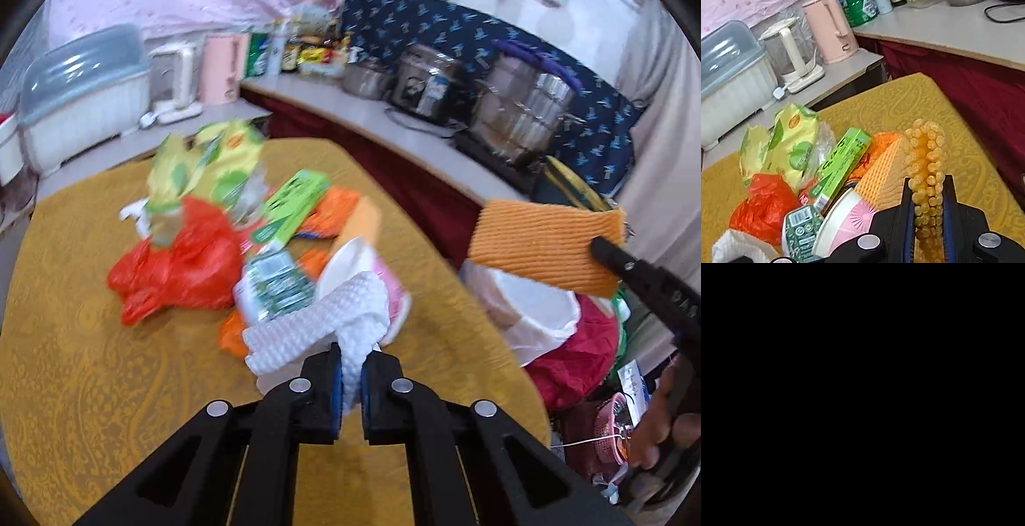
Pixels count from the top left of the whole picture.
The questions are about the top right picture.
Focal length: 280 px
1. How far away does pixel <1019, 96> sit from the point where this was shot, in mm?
635mm
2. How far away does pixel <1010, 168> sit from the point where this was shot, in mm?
839mm
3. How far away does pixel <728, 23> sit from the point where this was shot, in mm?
842mm
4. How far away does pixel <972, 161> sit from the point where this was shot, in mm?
370mm
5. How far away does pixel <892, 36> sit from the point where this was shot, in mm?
827mm
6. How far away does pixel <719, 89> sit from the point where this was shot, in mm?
799mm
